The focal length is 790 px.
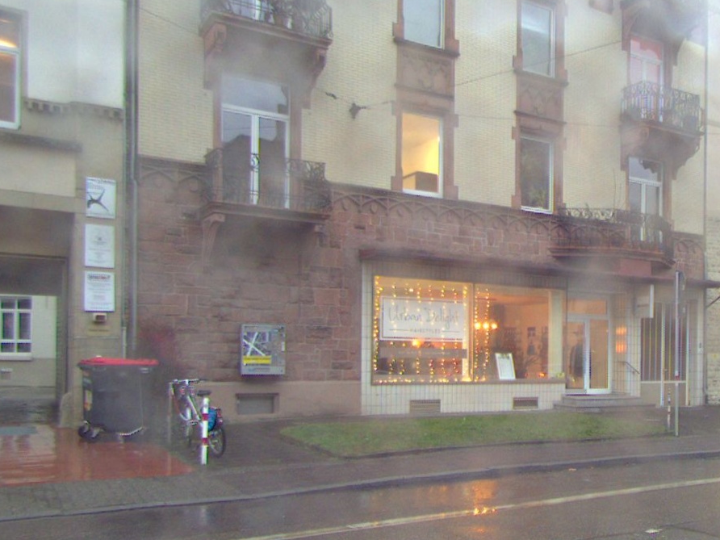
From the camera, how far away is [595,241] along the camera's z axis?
20767 millimetres

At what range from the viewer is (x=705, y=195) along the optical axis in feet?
77.5

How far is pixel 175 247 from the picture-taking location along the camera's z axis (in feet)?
55.6

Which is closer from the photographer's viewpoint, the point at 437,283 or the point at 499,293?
the point at 437,283

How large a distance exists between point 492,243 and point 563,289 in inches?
116

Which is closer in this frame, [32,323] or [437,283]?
[437,283]

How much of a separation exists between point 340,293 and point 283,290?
4.22ft

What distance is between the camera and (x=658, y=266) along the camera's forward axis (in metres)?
22.6

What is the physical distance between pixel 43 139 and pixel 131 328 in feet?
11.7

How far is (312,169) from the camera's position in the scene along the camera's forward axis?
56.8 ft

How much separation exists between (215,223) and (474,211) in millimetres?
6399

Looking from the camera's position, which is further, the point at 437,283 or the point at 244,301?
the point at 437,283

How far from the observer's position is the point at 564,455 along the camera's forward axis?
38.8ft

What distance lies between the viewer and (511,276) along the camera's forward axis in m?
20.4

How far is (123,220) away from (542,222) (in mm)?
10248

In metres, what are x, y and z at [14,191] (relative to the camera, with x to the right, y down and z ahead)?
(-6.01, -1.28, 15.66)

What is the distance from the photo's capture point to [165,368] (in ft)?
44.6

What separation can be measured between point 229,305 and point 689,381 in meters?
14.2

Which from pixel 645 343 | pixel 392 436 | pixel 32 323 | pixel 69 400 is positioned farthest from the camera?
pixel 32 323

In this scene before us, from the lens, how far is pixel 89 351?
1585 cm

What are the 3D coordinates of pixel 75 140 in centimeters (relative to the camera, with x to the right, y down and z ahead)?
(-507, -221, 1598)

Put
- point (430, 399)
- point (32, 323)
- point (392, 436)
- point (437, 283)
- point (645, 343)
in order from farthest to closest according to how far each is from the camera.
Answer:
1. point (32, 323)
2. point (645, 343)
3. point (437, 283)
4. point (430, 399)
5. point (392, 436)

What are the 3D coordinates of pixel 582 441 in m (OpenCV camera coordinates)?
(3.89, 2.88, 13.43)
